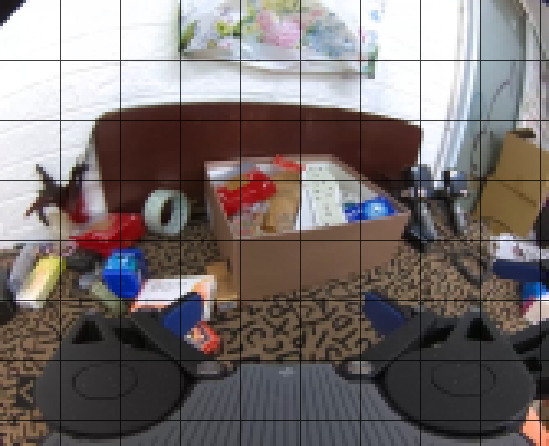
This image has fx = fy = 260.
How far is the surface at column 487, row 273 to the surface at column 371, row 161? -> 0.421 meters
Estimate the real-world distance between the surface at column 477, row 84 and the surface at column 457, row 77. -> 0.170 meters
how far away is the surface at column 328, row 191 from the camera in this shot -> 0.467 meters
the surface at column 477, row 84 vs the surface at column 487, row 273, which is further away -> the surface at column 477, row 84
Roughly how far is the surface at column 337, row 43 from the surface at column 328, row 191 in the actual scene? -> 0.325 meters
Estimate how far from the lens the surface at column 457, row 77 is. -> 0.653 meters
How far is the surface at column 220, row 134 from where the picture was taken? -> 0.471 meters
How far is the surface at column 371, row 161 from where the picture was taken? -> 0.656 meters
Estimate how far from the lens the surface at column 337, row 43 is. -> 0.422 meters
